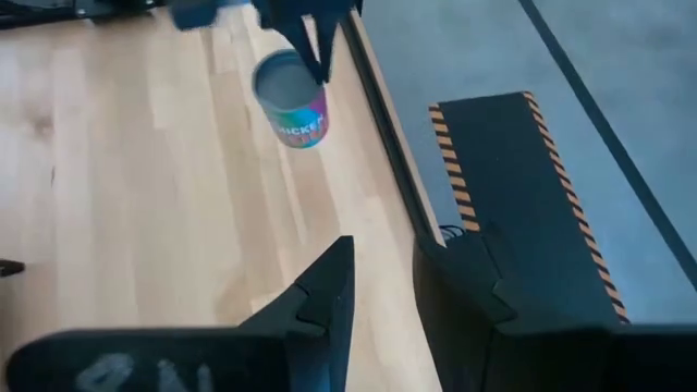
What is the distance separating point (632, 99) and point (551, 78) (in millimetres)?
391

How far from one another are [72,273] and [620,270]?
1.706 m

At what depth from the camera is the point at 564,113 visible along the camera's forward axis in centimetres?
159.3

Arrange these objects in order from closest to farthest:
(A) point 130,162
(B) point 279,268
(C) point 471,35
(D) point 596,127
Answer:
(B) point 279,268
(A) point 130,162
(D) point 596,127
(C) point 471,35

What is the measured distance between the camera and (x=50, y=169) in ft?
1.651

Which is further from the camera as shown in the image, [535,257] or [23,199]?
[535,257]

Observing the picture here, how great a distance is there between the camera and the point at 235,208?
502mm

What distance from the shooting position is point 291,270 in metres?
0.477

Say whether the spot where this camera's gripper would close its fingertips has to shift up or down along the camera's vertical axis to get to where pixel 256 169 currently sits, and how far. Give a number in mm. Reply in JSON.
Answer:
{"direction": "up", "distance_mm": 55}

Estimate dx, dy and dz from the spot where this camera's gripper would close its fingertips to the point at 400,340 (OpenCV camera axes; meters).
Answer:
(0.055, 0.171, 0.345)

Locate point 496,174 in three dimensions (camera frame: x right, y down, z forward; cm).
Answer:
(60.5, -7.9, 144.5)

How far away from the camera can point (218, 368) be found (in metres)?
0.034

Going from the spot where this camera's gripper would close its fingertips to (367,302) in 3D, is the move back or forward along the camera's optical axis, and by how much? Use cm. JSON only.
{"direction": "forward", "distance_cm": 35.9}

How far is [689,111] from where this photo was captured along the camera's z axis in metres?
1.635

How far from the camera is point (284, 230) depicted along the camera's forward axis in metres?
0.495

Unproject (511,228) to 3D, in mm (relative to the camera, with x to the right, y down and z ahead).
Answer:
(634, 134, 1370)

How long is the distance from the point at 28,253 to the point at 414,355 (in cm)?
52.7

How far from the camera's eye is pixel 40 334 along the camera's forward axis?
0.432 m

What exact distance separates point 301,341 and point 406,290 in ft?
1.497

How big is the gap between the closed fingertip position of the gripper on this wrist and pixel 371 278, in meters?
0.382

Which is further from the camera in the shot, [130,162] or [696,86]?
[696,86]

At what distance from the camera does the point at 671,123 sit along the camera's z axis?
1607 mm

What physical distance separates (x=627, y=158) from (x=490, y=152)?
63.8cm

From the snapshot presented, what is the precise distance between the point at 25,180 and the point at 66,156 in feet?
0.199

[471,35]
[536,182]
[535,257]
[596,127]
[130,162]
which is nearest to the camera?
[130,162]

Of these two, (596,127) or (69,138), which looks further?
(596,127)

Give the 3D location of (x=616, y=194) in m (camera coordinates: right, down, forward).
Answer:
(1.136, 0.002, 1.475)
